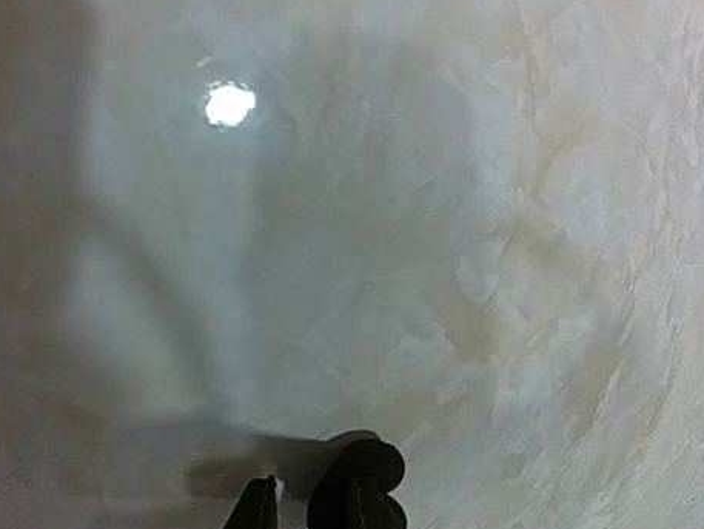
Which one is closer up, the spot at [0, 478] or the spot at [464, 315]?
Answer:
The spot at [0, 478] is nearer.
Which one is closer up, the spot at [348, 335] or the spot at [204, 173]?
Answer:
The spot at [204, 173] is nearer.
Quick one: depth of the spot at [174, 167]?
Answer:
Its depth is about 75 millimetres.
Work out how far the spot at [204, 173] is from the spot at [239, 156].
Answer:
roughly 6 millimetres
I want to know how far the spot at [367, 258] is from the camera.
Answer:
94 millimetres.
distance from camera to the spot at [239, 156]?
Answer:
Depth: 78 millimetres.
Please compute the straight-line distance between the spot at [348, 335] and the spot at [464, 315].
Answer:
Close to 27 millimetres.
